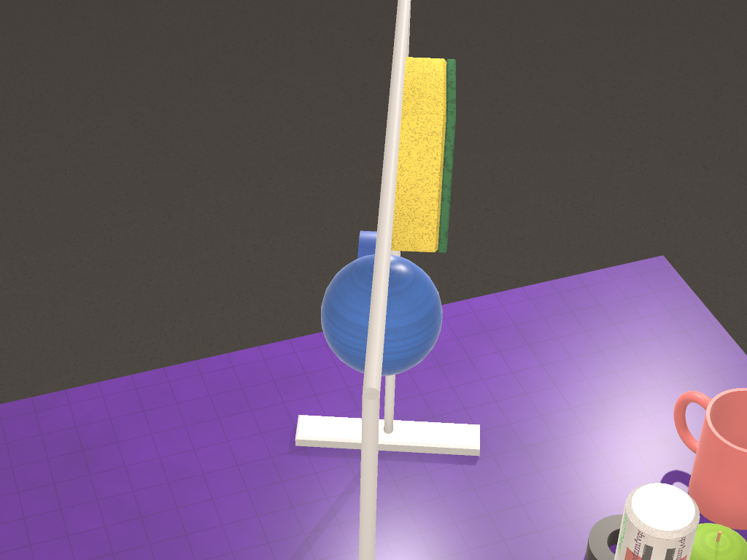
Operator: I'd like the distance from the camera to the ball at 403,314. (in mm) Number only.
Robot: 753
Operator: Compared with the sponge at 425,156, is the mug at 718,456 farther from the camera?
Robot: Yes.
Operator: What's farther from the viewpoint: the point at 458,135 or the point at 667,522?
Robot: point at 458,135
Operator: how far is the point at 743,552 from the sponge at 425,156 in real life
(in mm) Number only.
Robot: 424
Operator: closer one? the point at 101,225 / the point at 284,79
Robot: point at 101,225
